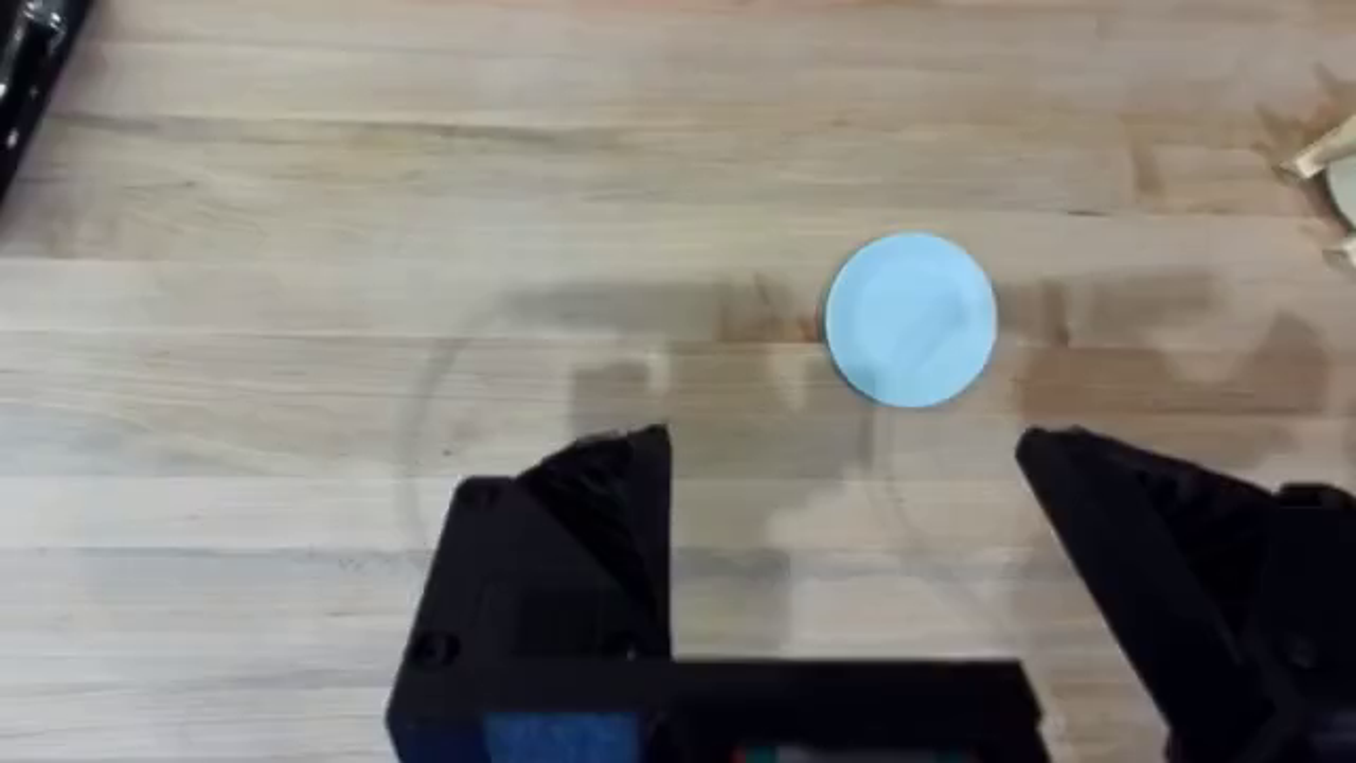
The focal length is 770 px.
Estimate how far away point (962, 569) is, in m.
0.524
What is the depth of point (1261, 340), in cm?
52.9
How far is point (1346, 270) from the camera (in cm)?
53.1
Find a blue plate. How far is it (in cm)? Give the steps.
Pixel: (912, 308)
Opposite edges: (825, 320), (996, 320)
Apparent size = 996 − 825 = 171 px
Actual size ≈ 11.5 cm
Depth = focal length × actual size ÷ apparent size = 770 × 11.5 ÷ 171 = 51.8 cm
